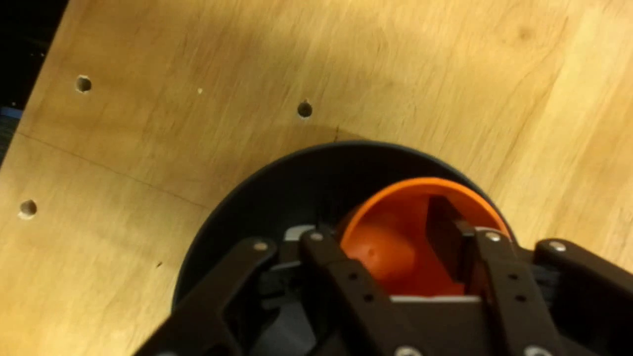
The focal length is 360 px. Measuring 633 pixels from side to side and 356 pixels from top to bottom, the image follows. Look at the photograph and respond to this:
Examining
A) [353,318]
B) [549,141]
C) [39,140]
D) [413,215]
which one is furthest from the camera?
[549,141]

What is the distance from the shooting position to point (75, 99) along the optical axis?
0.215 metres

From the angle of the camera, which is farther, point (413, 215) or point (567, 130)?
point (567, 130)

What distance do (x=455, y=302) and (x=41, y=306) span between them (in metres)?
0.242

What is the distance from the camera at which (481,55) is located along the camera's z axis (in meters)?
0.231

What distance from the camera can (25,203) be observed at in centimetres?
21.6

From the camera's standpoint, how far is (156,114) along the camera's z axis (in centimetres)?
21.9

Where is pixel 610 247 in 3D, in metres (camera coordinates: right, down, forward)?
(0.197, 0.046, 0.244)

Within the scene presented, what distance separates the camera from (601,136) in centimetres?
24.0

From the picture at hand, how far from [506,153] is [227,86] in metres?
0.182

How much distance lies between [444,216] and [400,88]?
10.6 cm

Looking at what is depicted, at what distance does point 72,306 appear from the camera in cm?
22.1

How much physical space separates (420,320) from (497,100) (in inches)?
7.51

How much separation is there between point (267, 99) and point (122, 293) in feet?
0.485

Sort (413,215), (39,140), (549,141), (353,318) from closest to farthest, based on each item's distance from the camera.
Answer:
(353,318) → (413,215) → (39,140) → (549,141)

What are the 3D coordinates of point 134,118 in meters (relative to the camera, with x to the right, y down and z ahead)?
(-0.110, -0.037, 0.218)

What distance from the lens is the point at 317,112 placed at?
225mm

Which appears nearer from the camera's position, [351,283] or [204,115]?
[351,283]

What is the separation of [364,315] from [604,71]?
0.258m

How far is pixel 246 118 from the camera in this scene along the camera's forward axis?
0.222 metres

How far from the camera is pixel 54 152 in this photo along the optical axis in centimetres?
21.5

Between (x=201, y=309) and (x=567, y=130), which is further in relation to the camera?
(x=567, y=130)

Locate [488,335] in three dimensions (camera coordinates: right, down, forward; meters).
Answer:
(0.039, 0.036, 0.084)
